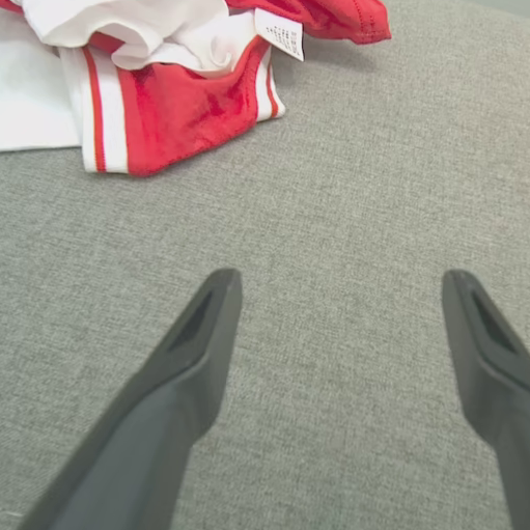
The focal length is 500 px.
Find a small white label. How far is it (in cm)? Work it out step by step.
Location: (281, 32)
Edges: (254, 15), (301, 43)
Size in pixels = sqrt((301 - 254)^2 + (43 - 15)^2) = 55 px
True size ≈ 2.8 cm
Depth = focal length * true size / size in pixels = 500 * 2.8 / 55 = 25.5 cm
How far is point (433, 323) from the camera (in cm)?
18.8
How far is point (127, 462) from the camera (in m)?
0.066
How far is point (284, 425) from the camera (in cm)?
16.1
